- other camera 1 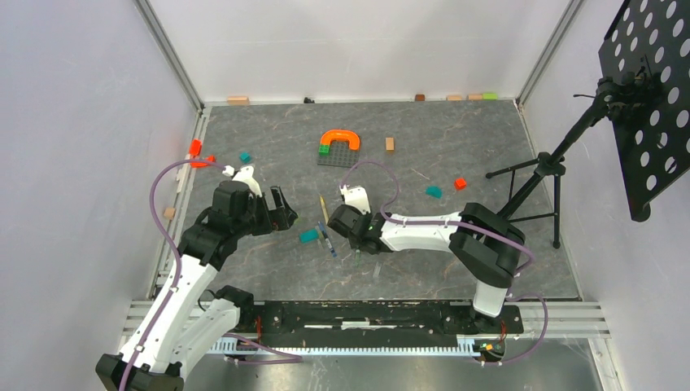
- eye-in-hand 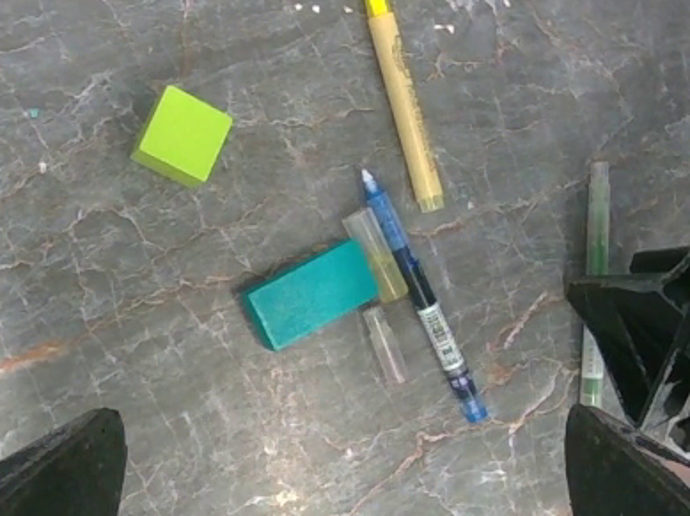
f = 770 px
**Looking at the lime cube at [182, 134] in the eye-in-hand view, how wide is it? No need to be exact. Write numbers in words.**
Twenty-six millimetres

